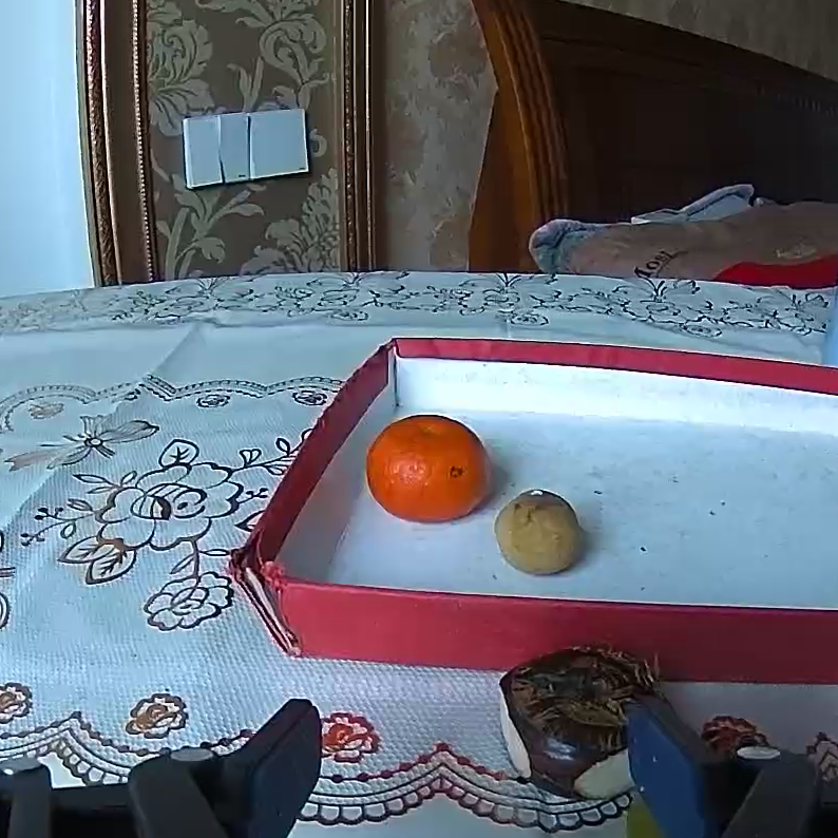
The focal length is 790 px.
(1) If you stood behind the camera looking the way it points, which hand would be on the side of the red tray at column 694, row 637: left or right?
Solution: Right
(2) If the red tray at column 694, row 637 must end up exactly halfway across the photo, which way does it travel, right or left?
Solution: Left
